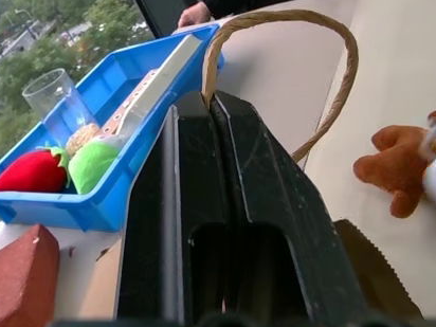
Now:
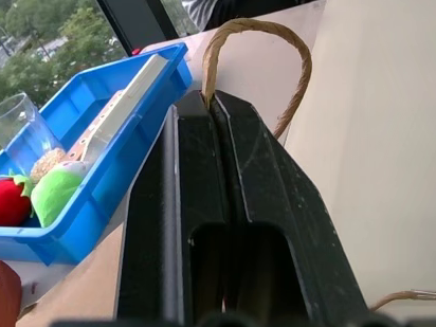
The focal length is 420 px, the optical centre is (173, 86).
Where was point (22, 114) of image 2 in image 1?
[59, 89]
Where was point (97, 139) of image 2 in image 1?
[134, 114]
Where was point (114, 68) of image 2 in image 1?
[147, 48]
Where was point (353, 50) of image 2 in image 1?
[388, 35]
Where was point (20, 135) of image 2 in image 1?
[57, 109]
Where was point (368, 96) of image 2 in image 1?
[404, 81]
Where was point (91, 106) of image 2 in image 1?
[123, 85]
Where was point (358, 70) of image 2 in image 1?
[393, 55]
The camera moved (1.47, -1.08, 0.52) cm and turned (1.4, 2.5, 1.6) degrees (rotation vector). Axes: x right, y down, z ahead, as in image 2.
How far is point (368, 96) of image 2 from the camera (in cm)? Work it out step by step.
In image 1: (404, 81)
Lens distortion: small
Corrected for the turn = (404, 81) rotated by (-1.4, -2.5, -1.6) degrees = (381, 85)
Shift in x = 381 − 368 = 13 px
Pixels from centre = 381 − 173 = 208 px
Depth = (focal length × move right − pixels from centre × move ahead) ÷ shift = (420 × 1.47 − 208 × 0.52) ÷ 13 = (617.4 − 108.16) ÷ 13 = 509.24 ÷ 13 = 39.2 cm
